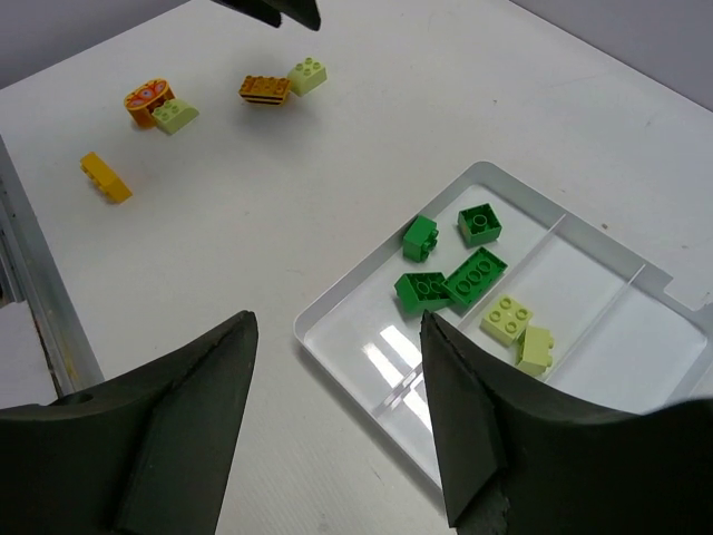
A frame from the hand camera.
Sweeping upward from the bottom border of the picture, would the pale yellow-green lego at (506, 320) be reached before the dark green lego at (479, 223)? Yes.
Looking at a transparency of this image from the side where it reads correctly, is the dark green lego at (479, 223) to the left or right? Right.
